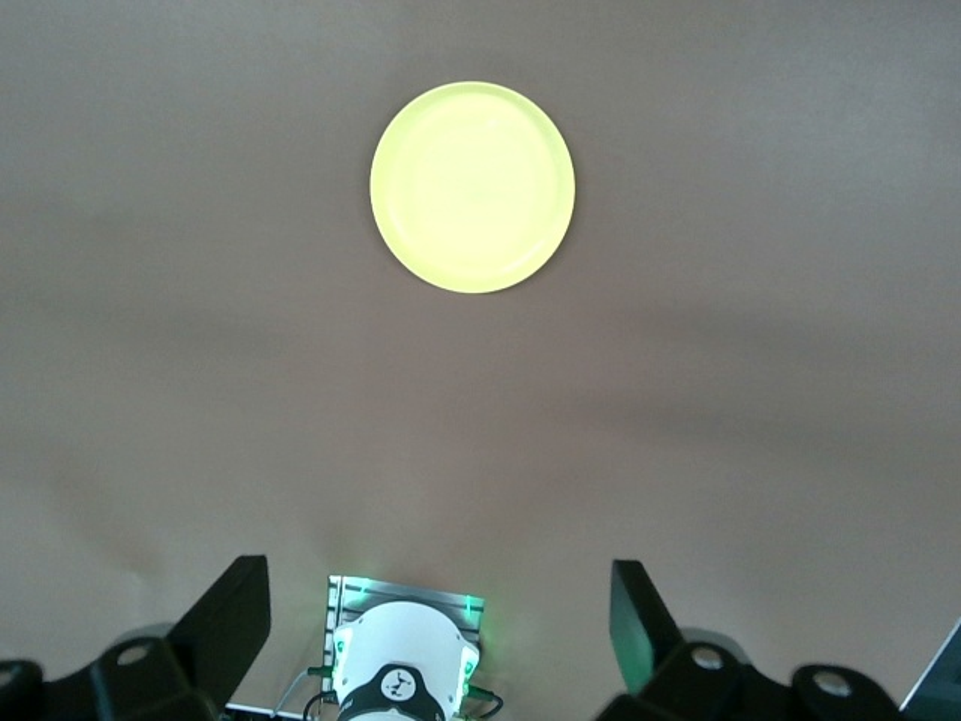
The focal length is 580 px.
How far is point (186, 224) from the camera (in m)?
0.560
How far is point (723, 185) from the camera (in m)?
0.527
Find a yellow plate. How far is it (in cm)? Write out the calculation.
Position in the image: (473, 187)
Edge pixels: (472, 81), (472, 293)
Span in pixels = 293 - 81 = 212 px
Physical span ≈ 18.7 cm
Depth = focal length × physical span / span in pixels = 580 × 18.7 / 212 = 51.2 cm
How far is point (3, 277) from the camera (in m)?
0.586
